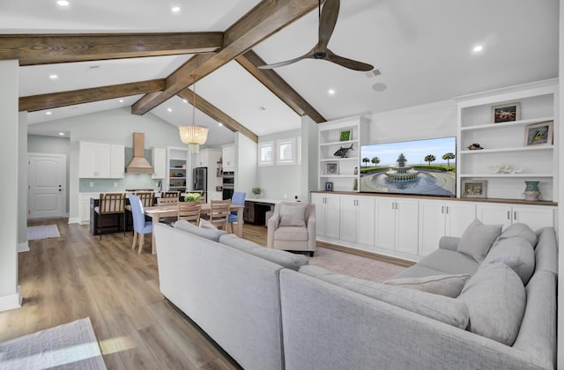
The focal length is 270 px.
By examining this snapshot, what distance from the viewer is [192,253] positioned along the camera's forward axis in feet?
7.32

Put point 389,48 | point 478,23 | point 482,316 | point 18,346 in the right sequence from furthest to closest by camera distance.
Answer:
1. point 389,48
2. point 478,23
3. point 18,346
4. point 482,316

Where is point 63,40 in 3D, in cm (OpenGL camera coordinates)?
(-239, 158, -300)

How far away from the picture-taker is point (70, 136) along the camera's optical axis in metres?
8.27

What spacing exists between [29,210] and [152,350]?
359 inches

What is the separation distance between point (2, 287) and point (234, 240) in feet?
8.17

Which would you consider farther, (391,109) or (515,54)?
(391,109)

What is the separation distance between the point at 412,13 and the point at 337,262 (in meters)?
3.46

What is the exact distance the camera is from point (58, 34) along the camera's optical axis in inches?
117

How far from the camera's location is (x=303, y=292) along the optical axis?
1343 mm

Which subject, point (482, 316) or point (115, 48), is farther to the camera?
point (115, 48)

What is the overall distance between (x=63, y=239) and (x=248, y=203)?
13.9 feet

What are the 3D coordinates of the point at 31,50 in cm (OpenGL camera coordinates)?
(-254, 136, -278)

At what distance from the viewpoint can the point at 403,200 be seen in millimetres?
4441

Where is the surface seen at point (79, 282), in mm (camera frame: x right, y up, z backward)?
(-2513, -1210, -3414)

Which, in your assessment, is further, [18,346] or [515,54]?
[515,54]

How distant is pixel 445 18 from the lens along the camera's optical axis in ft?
10.3

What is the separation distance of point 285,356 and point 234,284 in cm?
52

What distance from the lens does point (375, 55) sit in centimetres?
392

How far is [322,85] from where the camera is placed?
16.0 ft

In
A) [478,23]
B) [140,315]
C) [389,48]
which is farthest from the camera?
[389,48]

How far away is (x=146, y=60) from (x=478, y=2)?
464 cm

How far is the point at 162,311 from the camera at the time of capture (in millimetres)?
2682
